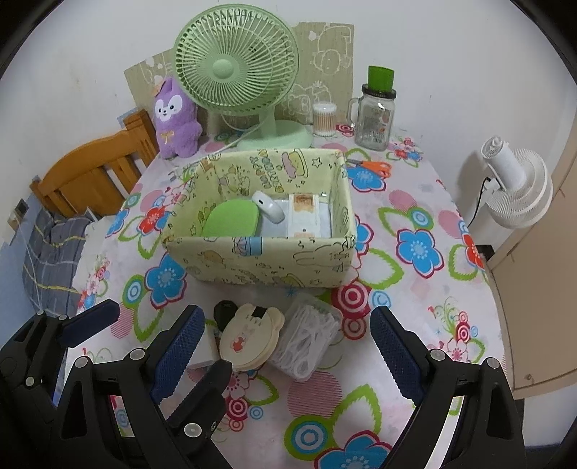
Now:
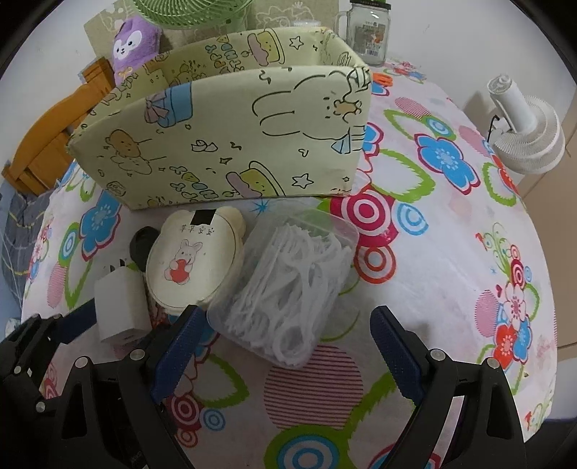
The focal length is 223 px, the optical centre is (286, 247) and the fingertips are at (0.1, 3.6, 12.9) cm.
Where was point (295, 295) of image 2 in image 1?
[306, 345]
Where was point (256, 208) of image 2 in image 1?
[287, 292]
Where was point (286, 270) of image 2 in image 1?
[303, 332]
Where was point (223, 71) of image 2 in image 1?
[262, 181]
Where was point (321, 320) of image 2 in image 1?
[319, 358]
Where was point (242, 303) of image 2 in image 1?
[279, 347]
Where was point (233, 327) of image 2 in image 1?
[273, 358]
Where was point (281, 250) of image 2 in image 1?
[302, 321]
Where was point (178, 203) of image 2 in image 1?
[237, 283]
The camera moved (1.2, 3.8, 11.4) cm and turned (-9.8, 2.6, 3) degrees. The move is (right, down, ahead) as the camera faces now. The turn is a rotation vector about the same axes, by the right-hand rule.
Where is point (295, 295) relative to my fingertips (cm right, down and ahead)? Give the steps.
Same point in image 1: (306, 345)
Lens distortion: small
Corrected for the turn = (306, 345) rotated by (9.8, -2.6, -3) degrees = (299, 301)
Parallax in y = 301 - 295 = 6 px, too small to triangulate
Depth ≈ 11.6 cm
Right of the camera = (x - centre x) × depth / focal length = (295 - 286) × 11.6 / 223 = 0.5 cm
Down from the camera = (y - centre y) × depth / focal length = (295 - 247) × 11.6 / 223 = 2.5 cm
Offset = (right, down, depth) - fingertips = (0.5, 2.5, 11.6) - (0.1, 3.6, 12.9) = (0.4, -1.1, -1.3) cm
Would closing now pinch that exact spot? maybe
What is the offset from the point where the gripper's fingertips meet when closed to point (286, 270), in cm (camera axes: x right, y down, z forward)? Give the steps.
Same point in image 1: (303, 332)
Lens distortion: too large to triangulate
Depth ≈ 12.4 cm
Right of the camera = (x - centre x) × depth / focal length = (286 - 286) × 12.4 / 223 = 0.0 cm
Down from the camera = (y - centre y) × depth / focal length = (270 - 247) × 12.4 / 223 = 1.3 cm
Offset = (right, down, depth) - fingertips = (0.0, 1.3, 12.4) - (0.1, 3.6, 12.9) = (-0.1, -2.3, -0.5) cm
Would closing now pinch that exact spot? no
